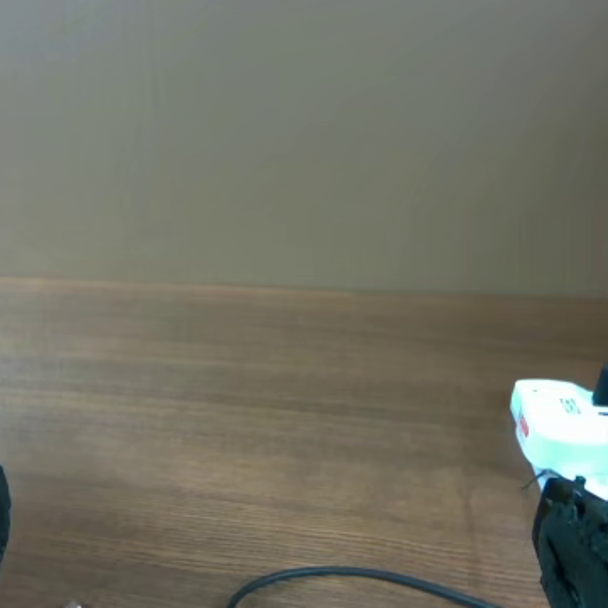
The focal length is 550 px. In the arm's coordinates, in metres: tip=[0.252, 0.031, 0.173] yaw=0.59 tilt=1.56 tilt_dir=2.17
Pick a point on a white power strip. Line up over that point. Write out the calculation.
White power strip: pixel (570, 429)
Going straight down, the gripper lands: below the image
Error right in the image ≈ 0.170 m
Error up in the image ≈ 0.187 m
Image right, in the arm's axes = (cos(yaw), sin(yaw)) = (cos(0.59), sin(0.59)) = (0.831, 0.556)
Image up, in the arm's axes = (-sin(yaw), cos(yaw)) = (-0.556, 0.831)
Move = error right · image right + error up · image up = 0.170 · (0.831, 0.556) + 0.187 · (-0.556, 0.831) = (0.037, 0.250) m
Goal = tip + move = (0.252, 0.031) + (0.037, 0.250) = (0.289, 0.281) m
Distance to move = √(0.037² + 0.250²) = 0.253 m
Already lined up (within 0.02 m)? 0.253 ≥ 0.02, so no
